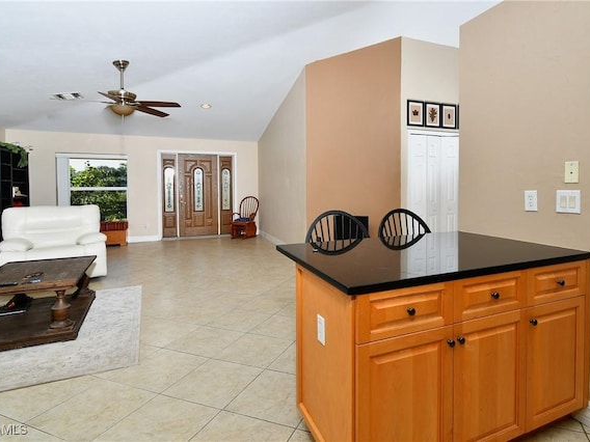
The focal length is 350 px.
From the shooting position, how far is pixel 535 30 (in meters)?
1.95

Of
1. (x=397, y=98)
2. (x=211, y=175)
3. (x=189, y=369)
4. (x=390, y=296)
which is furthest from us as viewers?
(x=211, y=175)

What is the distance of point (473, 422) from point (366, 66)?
15.8ft

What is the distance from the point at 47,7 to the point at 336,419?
12.6 ft

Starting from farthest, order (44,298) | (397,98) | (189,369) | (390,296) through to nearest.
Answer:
(397,98) → (44,298) → (189,369) → (390,296)

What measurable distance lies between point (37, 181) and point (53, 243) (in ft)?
11.4

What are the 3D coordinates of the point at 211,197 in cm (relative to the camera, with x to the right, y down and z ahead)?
(-207, -58, 860)

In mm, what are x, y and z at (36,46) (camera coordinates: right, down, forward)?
(-2728, -1849, 3639)

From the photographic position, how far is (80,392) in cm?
201

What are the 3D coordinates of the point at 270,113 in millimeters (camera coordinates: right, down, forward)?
(-505, -2201, 7154)

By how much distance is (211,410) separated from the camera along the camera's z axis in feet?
6.10

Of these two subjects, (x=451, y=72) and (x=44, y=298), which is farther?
(x=451, y=72)

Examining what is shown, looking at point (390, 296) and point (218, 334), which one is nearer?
point (390, 296)

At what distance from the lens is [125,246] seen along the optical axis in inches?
287

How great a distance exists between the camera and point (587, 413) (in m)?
1.76

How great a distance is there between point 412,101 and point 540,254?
3.83 metres

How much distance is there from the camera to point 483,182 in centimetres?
227

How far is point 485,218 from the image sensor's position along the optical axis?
226cm

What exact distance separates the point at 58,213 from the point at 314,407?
4675 mm

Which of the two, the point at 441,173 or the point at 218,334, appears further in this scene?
the point at 441,173

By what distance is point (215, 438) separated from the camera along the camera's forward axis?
1644 millimetres

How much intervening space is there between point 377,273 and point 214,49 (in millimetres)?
4204

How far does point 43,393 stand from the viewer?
200 centimetres
